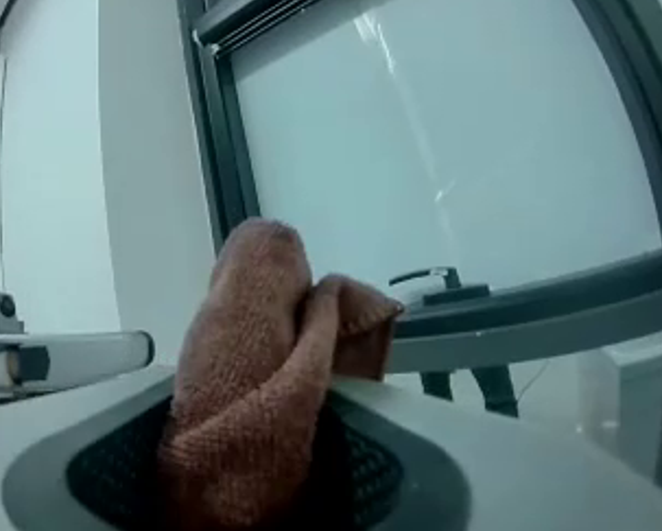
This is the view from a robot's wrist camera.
Q: Need depth of point (392,223) from the camera. Use meters.
A: 0.689
Q: Which one's further back, point (169,468) or point (486,374)?
A: point (486,374)
Q: Work out how far point (27,210) is from the camera's viewpoint. Use meters.
A: 0.773
Q: Where along the depth axis is point (291,309), counting from the camera (meters)?
A: 0.096
Q: Check whether the distance from the camera to point (252,418) exceeds 0.2 m. Return a boolean.
A: false
